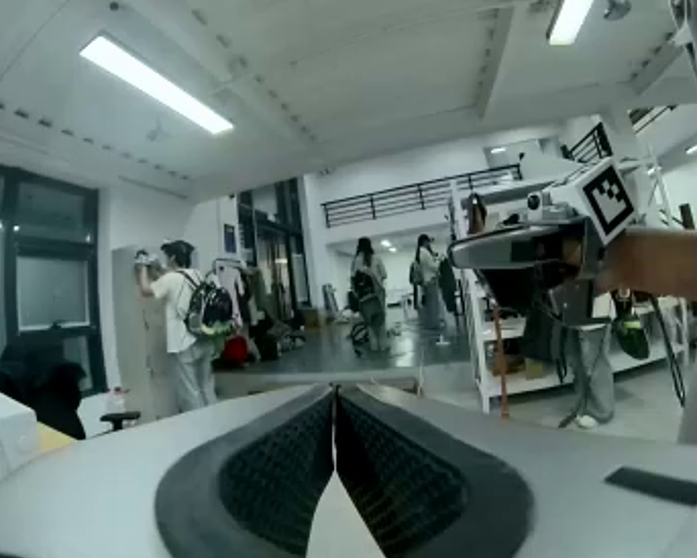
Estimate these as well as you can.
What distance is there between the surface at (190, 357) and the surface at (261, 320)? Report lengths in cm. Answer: 238 centimeters.
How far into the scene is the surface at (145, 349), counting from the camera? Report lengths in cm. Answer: 258 centimeters.
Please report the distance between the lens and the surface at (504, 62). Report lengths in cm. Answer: 191 centimeters.
